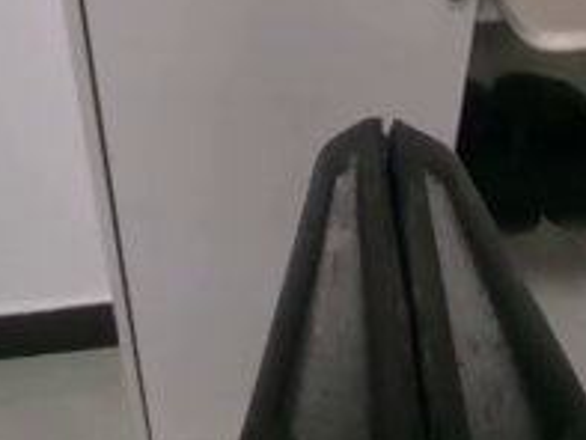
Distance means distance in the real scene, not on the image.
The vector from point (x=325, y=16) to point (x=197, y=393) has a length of 38.6cm.
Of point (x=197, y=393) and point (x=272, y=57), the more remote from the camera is point (x=197, y=393).
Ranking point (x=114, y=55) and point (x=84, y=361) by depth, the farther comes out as point (x=84, y=361).
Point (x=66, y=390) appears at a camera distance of 116.7cm.
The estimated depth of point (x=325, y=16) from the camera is 61.0cm.
